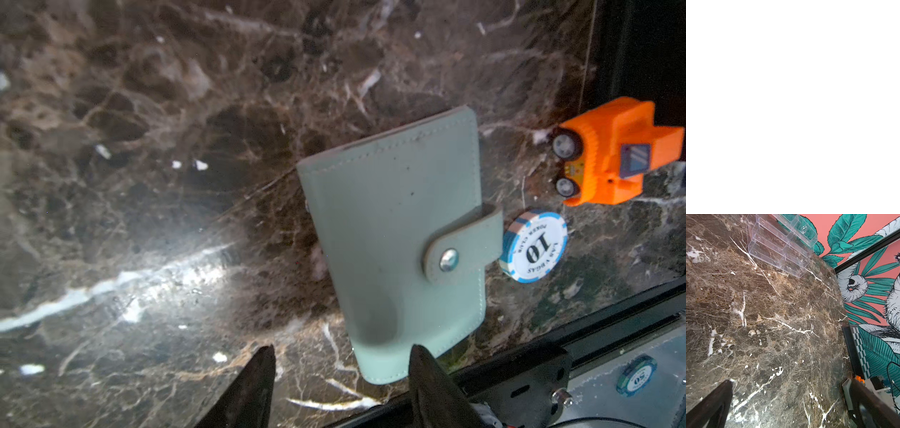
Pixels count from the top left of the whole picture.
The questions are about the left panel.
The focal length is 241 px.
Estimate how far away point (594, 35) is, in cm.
11.2
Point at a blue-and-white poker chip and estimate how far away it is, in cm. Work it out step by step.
Pixel: (533, 246)
Edge pixels: (526, 283), (541, 210)
Size in pixels = sqrt((541 - 526)^2 + (283 - 210)^2) = 75 px
True size ≈ 4.0 cm
Distance = focal length * true size / size in pixels = 241 * 4.0 / 75 = 12.9 cm
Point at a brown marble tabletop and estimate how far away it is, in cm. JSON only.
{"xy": [148, 185], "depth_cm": 8.6}
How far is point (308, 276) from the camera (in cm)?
11.1
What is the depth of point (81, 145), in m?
0.078
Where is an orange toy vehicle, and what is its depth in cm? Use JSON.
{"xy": [615, 152], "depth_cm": 10.5}
